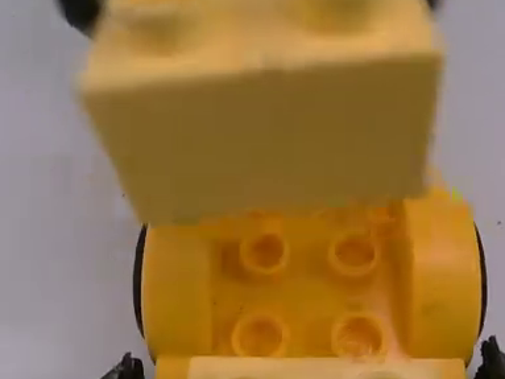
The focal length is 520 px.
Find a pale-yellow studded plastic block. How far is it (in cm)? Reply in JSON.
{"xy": [264, 68], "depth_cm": 4.7}
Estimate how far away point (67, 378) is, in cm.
10.5
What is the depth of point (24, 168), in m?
0.136
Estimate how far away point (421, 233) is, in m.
0.082
